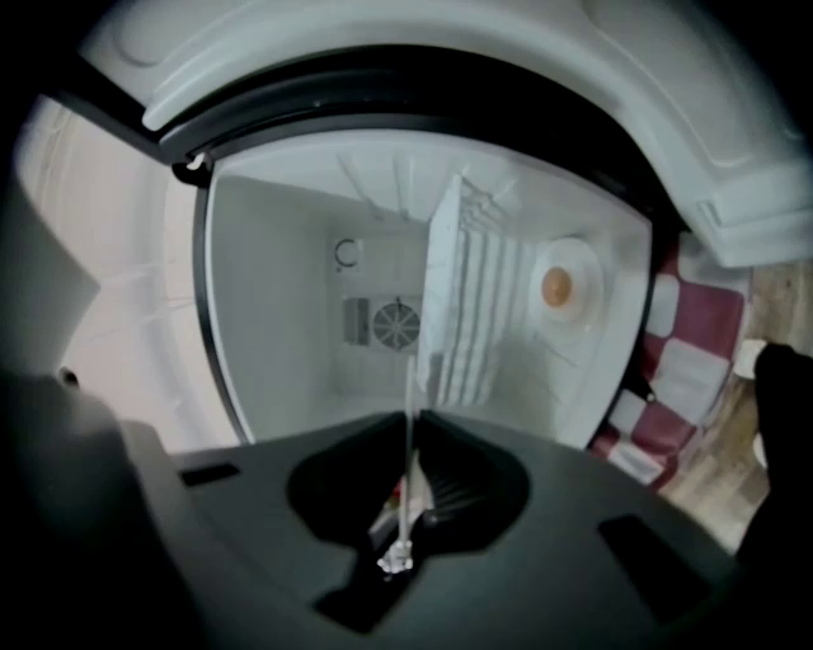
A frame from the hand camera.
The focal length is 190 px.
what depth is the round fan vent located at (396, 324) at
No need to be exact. I'd estimate 0.33 metres.
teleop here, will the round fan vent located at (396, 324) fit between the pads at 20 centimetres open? yes
